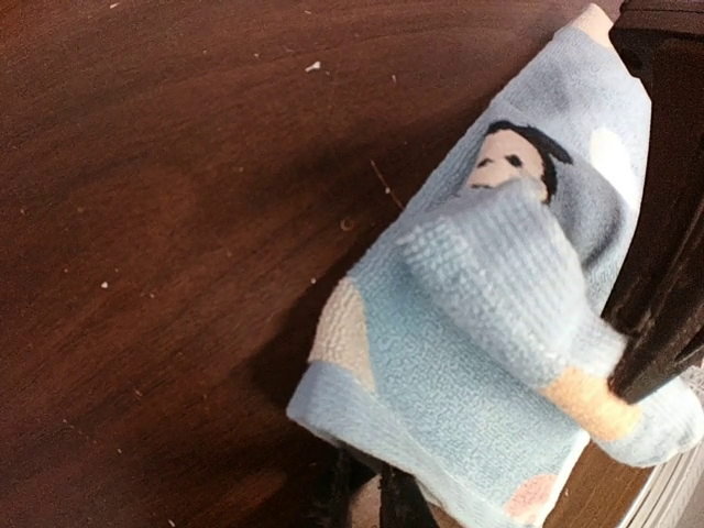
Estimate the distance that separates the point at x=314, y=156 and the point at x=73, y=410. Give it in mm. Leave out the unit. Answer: 94
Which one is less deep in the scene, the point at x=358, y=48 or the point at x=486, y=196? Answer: point at x=486, y=196
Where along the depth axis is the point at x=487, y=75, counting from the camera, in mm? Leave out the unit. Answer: 129
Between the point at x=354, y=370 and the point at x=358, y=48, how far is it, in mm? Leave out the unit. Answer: 99
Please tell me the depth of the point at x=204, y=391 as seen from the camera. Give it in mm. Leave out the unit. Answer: 83
